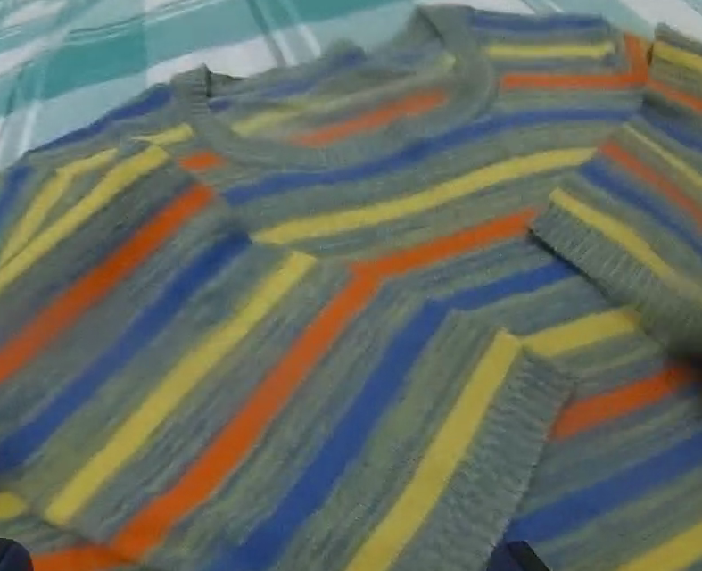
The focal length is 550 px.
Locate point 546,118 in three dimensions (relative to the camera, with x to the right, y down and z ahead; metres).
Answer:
(0.092, -0.080, 0.238)

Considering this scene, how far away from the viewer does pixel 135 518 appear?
5.26 inches

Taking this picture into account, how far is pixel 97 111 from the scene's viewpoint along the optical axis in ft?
0.913

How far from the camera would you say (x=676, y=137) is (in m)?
0.232

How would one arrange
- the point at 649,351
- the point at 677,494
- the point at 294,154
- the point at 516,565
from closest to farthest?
1. the point at 516,565
2. the point at 677,494
3. the point at 649,351
4. the point at 294,154

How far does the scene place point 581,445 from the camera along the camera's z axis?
143 mm

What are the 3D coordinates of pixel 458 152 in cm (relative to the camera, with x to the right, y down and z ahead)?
(4.6, -5.7, 22.5)

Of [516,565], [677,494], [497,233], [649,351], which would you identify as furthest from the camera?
[497,233]

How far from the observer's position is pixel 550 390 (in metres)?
0.155

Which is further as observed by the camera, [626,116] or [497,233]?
[626,116]

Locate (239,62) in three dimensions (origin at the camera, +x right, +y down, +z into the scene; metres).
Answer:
(-0.059, -0.131, 0.295)

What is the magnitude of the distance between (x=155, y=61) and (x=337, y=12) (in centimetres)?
11.8

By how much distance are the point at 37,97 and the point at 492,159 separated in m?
0.283

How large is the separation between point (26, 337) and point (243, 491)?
3.75 inches

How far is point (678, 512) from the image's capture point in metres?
0.126

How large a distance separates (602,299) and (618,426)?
0.154ft

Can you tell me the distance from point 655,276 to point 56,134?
29.7 centimetres

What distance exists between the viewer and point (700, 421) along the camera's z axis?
0.144 meters

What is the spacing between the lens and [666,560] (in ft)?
0.387

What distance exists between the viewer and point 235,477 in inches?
5.59

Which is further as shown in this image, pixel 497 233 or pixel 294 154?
pixel 294 154

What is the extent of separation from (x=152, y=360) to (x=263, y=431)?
47 mm
